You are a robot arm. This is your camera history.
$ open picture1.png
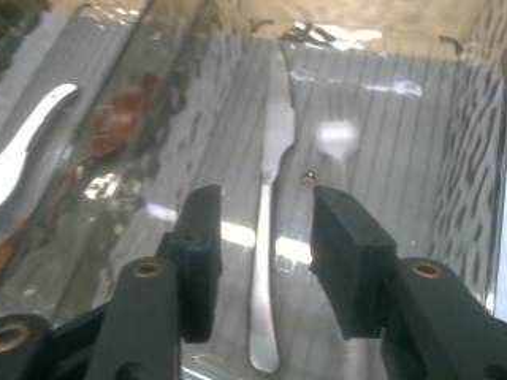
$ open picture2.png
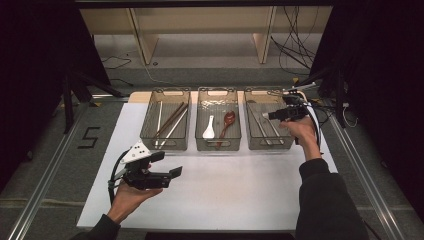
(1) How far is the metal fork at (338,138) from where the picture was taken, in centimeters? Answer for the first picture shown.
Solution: The metal fork at (338,138) sits 22.8 cm from the camera.
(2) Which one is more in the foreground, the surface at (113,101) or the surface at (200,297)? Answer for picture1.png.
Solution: The nearer to the camera, of the surface at (113,101) and the surface at (200,297), is the surface at (200,297).
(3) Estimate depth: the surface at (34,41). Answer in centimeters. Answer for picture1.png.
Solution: The surface at (34,41) lies at roughly 30.4 cm from the camera.
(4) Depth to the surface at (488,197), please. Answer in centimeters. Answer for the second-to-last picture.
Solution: The surface at (488,197) is at a depth of 14.1 cm.
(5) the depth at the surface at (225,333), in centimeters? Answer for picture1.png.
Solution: The distance between the lens and the surface at (225,333) is 19.5 cm.
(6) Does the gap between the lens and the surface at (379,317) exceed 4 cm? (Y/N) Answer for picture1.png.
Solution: Y
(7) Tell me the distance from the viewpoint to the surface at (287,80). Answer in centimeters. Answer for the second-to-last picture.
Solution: The depth at the surface at (287,80) is 25.1 cm.
